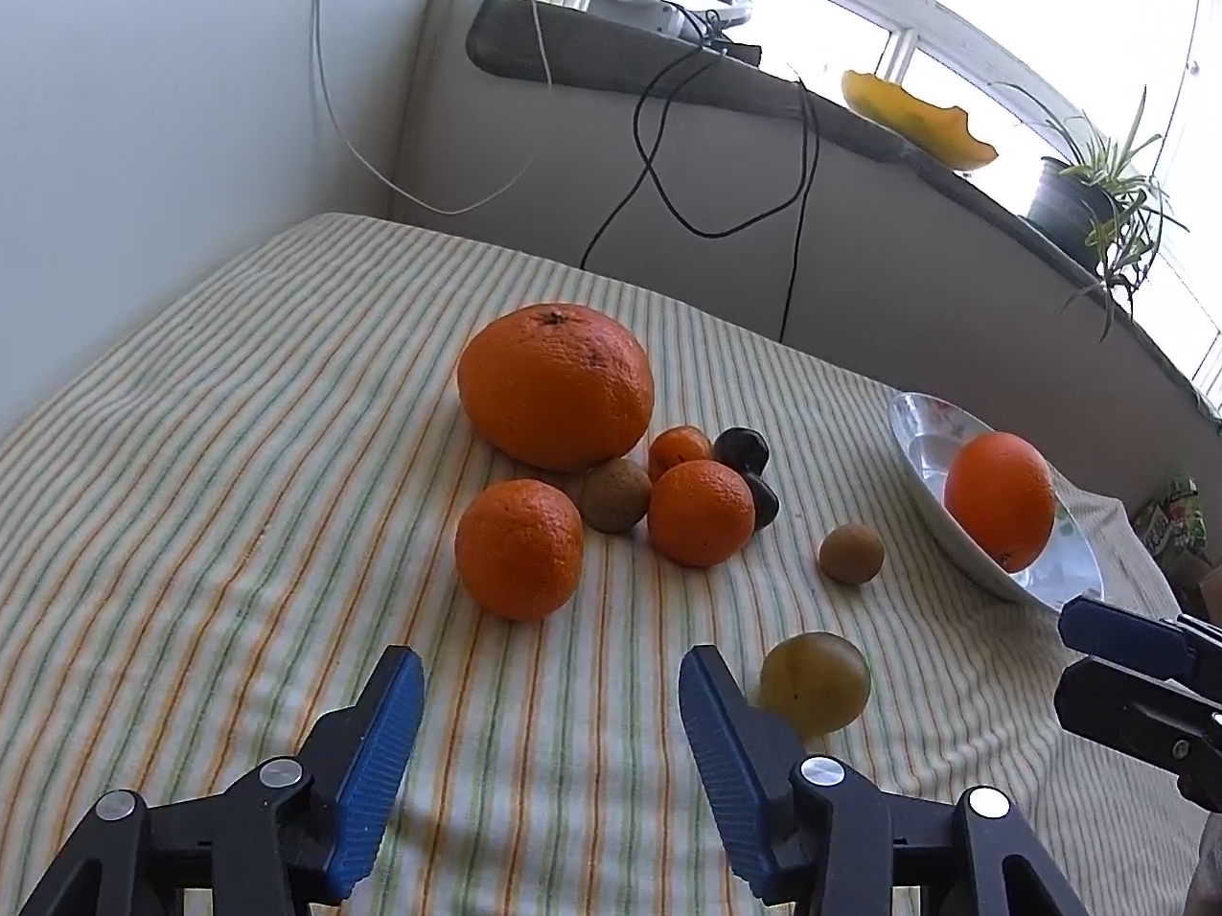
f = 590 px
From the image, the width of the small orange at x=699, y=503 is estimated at 0.037m.
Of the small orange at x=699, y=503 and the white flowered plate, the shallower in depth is the small orange.
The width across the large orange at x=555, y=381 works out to 0.068m.
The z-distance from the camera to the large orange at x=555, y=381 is 0.193m.
